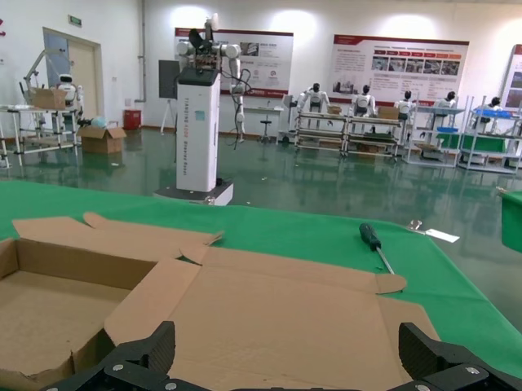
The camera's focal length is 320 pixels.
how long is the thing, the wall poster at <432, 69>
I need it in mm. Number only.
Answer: 2506
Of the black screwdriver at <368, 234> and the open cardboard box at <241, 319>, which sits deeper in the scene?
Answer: black screwdriver
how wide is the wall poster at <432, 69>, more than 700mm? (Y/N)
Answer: Y.
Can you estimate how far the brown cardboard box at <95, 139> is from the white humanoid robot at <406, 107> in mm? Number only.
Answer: 5575
